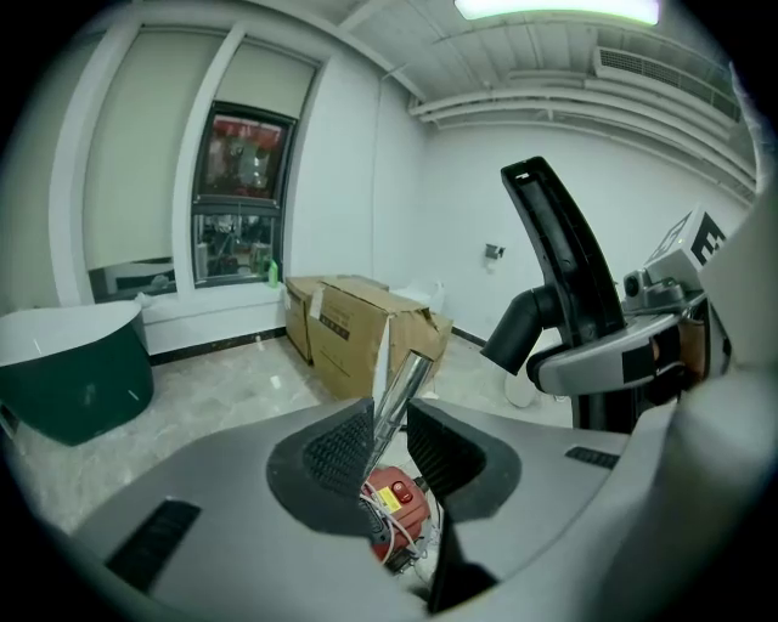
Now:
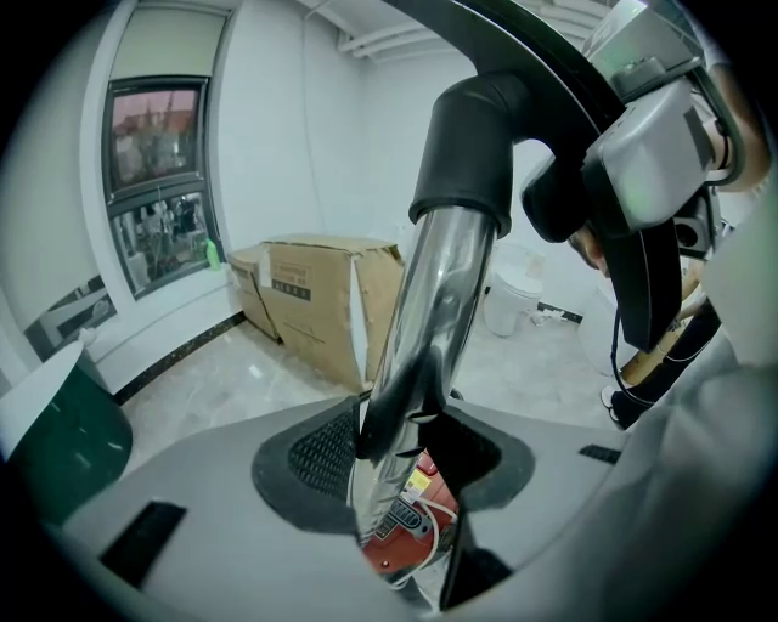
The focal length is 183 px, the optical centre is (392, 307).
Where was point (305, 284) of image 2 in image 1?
[347, 327]
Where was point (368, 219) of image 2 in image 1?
[413, 270]
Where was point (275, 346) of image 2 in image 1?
[305, 366]
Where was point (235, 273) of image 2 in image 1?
[289, 296]
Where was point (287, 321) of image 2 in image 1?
[323, 350]
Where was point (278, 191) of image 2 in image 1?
[340, 234]
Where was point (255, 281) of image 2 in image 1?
[306, 309]
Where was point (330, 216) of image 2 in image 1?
[379, 263]
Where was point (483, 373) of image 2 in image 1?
hidden
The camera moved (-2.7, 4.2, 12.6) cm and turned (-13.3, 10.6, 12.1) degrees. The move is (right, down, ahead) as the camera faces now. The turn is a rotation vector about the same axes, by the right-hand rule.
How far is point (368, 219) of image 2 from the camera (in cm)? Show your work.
In image 1: (413, 270)
Lens distortion: small
Corrected for the turn = (413, 270) rotated by (13.3, -10.6, -12.1) degrees = (366, 223)
Disparity in y = 223 - 219 = 4 px, too small to triangulate
Depth ≈ 201.3 cm
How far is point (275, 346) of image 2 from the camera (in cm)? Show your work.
In image 1: (305, 366)
Lens distortion: too large to triangulate
Depth ≈ 102.7 cm
